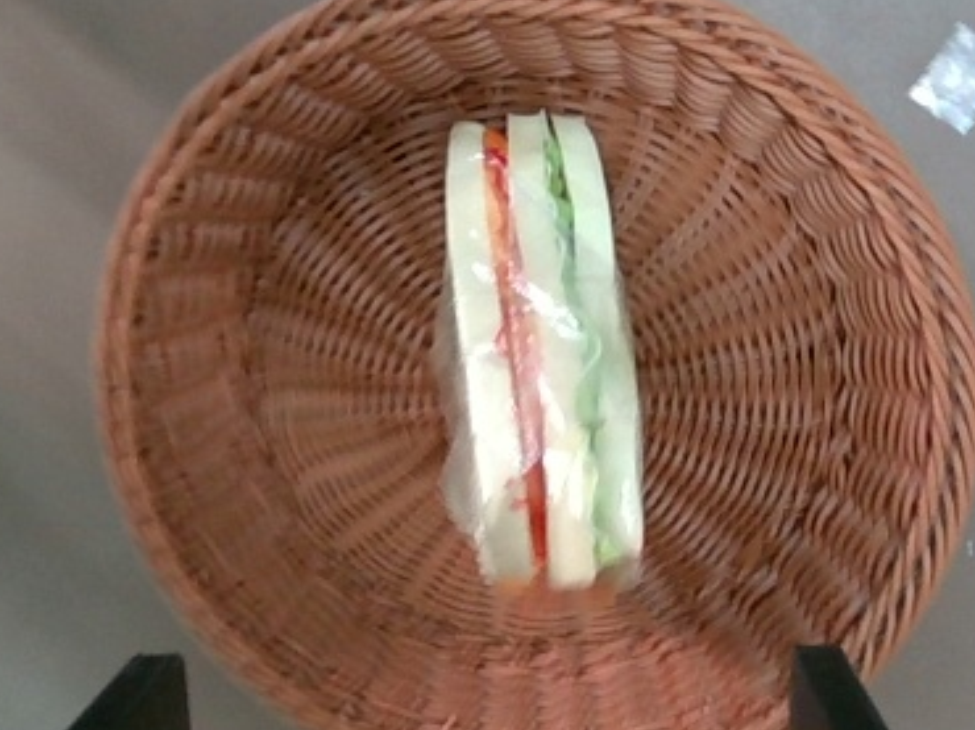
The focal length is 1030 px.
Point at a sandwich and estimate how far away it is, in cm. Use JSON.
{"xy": [538, 349], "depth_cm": 27.9}
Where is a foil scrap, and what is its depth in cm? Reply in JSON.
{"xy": [968, 77], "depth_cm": 34.5}
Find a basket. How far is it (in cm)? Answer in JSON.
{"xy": [235, 301], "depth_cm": 36.5}
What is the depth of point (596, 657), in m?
0.385
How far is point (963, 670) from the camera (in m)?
0.400
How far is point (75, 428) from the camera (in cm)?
40.9
